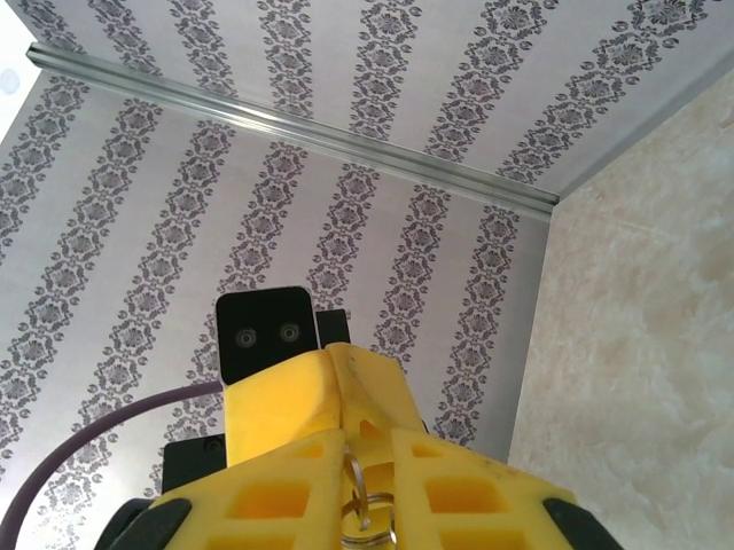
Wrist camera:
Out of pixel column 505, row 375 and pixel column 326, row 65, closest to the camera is pixel column 326, row 65.
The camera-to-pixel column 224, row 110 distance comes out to 793 mm.
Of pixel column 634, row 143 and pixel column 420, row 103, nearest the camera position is pixel column 634, row 143.
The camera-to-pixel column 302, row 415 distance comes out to 98 mm.
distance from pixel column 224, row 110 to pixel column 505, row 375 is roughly 665 mm
